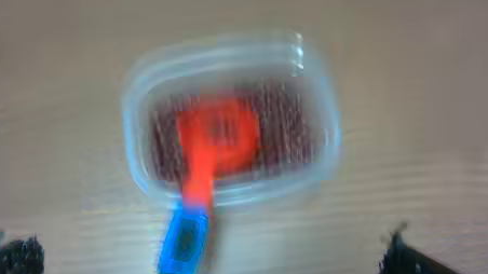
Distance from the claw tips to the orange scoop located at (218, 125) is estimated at 207 mm.
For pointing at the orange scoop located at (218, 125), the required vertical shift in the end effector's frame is down.
